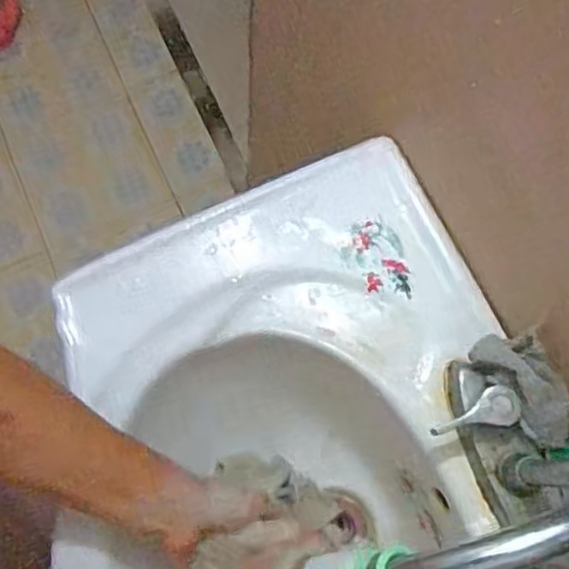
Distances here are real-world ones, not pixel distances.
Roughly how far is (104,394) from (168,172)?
105.9cm

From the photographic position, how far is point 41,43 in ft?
4.647

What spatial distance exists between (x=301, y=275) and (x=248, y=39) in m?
1.056

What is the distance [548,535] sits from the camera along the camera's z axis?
290 mm

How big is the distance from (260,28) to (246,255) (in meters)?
1.047

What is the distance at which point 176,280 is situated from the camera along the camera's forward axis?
0.562 meters

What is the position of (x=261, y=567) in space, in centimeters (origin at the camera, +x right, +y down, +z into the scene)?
(-1.8, 21.4, 49.5)

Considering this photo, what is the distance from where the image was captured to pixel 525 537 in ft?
0.953

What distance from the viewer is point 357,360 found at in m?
0.549

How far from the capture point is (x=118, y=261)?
0.555 meters

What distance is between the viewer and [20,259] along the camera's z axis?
1340mm

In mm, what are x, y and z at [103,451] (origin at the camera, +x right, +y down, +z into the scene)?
(-126, 117, 450)

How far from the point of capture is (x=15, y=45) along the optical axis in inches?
55.51

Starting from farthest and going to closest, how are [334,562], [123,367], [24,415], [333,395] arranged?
[333,395], [123,367], [24,415], [334,562]

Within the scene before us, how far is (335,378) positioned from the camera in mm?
654

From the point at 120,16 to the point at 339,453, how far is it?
1.165m

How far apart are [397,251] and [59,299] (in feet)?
0.954

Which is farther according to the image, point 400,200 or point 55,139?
point 55,139

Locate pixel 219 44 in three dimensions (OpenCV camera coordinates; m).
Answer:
(-0.145, -0.533, 1.447)

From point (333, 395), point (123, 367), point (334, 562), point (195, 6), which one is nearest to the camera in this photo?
point (334, 562)

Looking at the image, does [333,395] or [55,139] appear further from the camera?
[55,139]

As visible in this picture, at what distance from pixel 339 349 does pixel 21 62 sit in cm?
121.2

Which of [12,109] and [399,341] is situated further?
[12,109]
